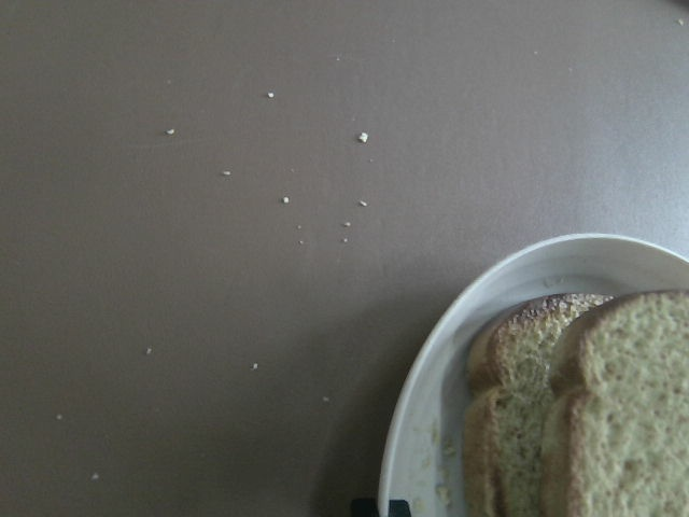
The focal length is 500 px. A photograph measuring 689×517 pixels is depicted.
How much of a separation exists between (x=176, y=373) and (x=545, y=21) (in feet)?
0.791

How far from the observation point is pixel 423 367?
0.174 meters

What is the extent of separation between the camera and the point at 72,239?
164 mm

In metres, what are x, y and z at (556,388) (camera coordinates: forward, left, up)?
(0.158, -0.067, -0.040)

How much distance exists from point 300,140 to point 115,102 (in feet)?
0.223

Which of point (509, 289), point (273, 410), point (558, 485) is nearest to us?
point (558, 485)

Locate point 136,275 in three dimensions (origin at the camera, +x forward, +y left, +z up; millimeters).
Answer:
(167, 70, -5)

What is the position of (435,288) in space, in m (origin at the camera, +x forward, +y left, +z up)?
(0.197, -0.036, -0.010)

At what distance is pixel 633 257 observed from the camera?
20.2 centimetres

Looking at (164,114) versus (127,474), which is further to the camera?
(164,114)

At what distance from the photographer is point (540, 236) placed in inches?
8.60

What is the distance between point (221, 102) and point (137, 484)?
0.443 feet

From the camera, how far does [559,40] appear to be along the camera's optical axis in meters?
0.253

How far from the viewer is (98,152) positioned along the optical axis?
0.173 m

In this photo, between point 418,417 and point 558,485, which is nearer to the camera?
point 558,485

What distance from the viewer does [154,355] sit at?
0.162 metres

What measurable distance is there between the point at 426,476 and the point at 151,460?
0.289 feet

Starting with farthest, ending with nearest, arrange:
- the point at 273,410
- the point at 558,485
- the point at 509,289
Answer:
the point at 509,289
the point at 273,410
the point at 558,485

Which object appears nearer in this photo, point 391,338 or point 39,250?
point 39,250

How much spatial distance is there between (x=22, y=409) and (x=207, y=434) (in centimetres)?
5.5

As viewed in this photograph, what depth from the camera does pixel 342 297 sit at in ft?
0.607

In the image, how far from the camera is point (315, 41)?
211 millimetres

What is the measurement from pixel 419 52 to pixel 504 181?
70mm
